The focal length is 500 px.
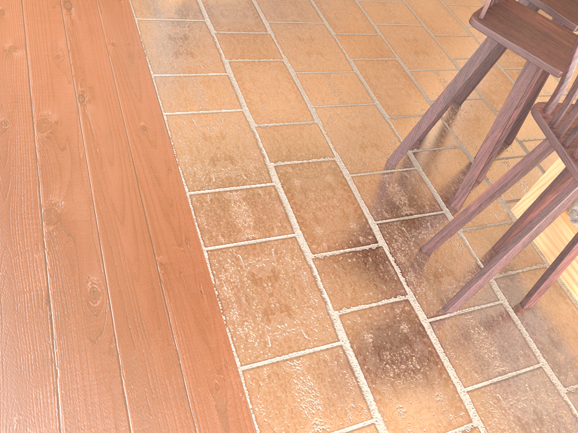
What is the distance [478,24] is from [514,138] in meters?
1.21

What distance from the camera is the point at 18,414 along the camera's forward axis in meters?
1.52

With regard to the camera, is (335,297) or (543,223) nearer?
(543,223)

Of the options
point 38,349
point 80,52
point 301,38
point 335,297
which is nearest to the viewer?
point 38,349

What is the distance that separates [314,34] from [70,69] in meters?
1.53

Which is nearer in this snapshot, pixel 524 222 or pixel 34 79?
pixel 524 222

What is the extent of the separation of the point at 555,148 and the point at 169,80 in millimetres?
1878

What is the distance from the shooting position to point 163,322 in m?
1.81

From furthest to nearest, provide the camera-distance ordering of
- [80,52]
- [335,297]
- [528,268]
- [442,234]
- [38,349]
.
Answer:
[80,52], [528,268], [442,234], [335,297], [38,349]

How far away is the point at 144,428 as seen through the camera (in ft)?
5.18

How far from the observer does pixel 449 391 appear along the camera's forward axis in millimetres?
1907

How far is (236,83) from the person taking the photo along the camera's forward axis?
9.04ft

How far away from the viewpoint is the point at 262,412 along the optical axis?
5.56 ft

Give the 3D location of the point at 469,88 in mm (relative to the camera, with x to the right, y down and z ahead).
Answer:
(1097, -781, 3045)

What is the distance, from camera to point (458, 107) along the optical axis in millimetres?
3127

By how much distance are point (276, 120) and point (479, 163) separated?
1038mm

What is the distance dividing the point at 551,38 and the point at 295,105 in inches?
49.8

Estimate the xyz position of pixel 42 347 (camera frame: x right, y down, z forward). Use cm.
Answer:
(-82, 43, 166)

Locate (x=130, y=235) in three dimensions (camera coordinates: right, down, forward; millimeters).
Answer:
(-635, 76, 2000)

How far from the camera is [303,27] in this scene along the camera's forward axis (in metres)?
3.28

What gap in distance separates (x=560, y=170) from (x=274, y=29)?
187 centimetres

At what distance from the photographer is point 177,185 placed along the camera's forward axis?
2216 millimetres

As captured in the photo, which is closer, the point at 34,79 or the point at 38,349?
the point at 38,349
